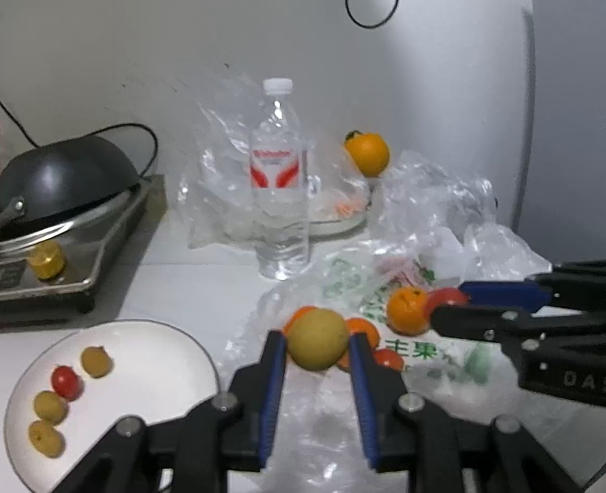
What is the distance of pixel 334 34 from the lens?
58.6cm

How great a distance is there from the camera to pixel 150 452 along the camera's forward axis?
59 mm

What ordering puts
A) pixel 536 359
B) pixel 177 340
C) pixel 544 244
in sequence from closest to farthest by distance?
pixel 536 359, pixel 177 340, pixel 544 244

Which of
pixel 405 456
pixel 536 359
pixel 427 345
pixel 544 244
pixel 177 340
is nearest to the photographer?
pixel 405 456

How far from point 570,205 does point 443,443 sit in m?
0.682

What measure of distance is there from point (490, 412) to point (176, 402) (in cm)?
23.3

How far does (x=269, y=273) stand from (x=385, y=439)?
0.320m

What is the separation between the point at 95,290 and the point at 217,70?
49.1 cm

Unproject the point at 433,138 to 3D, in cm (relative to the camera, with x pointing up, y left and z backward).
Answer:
(27.4, -32.3, -72.3)

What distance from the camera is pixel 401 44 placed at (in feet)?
2.019

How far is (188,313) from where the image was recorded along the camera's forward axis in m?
0.314

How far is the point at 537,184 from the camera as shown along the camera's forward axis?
1.848 feet

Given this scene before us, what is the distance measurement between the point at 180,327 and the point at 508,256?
36.3 cm

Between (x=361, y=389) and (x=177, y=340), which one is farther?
(x=177, y=340)

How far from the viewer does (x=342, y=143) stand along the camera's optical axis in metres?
0.691

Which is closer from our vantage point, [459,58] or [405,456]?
[405,456]

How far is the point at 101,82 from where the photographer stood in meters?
0.526

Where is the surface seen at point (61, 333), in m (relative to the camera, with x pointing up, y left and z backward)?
(-0.091, 0.266, -0.267)

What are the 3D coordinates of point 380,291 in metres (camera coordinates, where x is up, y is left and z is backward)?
(-0.048, -0.082, -0.329)

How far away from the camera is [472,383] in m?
0.213

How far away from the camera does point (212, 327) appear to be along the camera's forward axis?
0.294 metres

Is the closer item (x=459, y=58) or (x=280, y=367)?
(x=280, y=367)

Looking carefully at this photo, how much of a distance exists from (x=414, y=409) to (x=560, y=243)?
2.275ft
